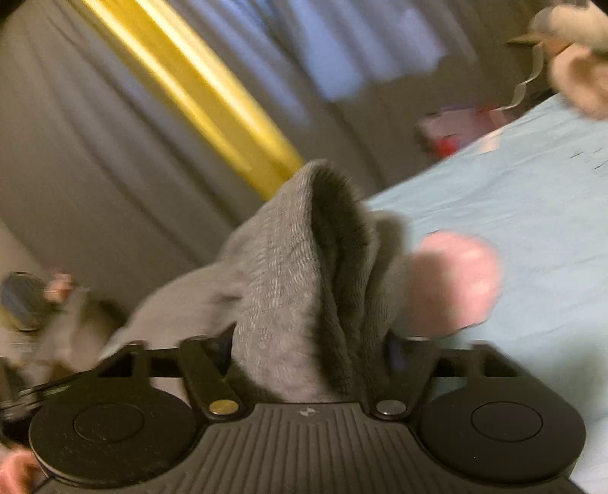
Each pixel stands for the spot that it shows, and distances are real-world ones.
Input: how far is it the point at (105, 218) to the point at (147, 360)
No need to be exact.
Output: 137 centimetres
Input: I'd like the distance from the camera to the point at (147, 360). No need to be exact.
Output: 7 centimetres
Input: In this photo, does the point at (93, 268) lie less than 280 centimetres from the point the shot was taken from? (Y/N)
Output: Y
